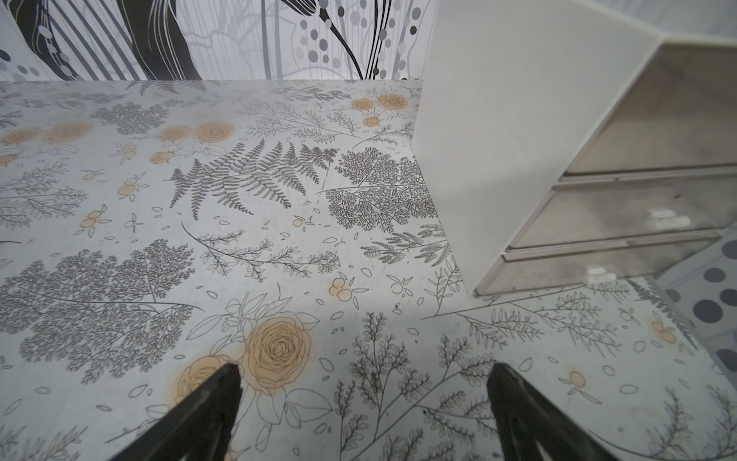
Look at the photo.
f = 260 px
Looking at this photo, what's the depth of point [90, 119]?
0.289 m.
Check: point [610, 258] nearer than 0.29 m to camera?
Yes.
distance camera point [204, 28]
0.345 m.
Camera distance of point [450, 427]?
0.138 m.
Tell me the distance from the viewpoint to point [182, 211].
0.216 m.
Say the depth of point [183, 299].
0.172 m.
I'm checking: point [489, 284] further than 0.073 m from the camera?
Yes.
